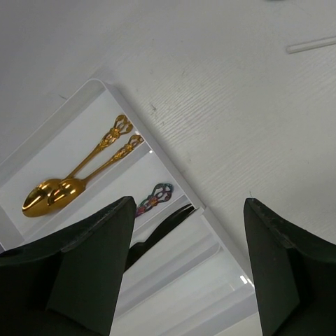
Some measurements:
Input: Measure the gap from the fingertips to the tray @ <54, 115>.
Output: around 30.7 cm
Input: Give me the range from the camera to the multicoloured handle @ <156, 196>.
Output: around 36.7 cm
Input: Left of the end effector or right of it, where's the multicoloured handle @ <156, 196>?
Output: left
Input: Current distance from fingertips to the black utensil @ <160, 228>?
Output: around 23.0 cm
